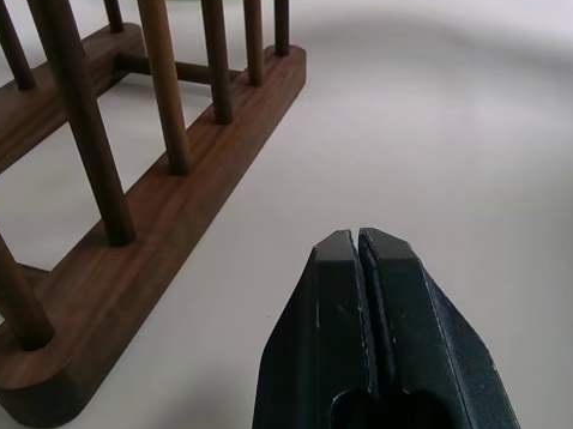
The distance of the surface at 429,82 from the surface at 140,79 is about seventeen centimetres.
The surface at 47,278 appears at a camera distance of fourteen centimetres.
For the surface at 429,82 versus the surface at 492,370, the deeper object is the surface at 429,82.
The distance separating the surface at 492,370 and the surface at 542,91 is roughly twenty-five centimetres.
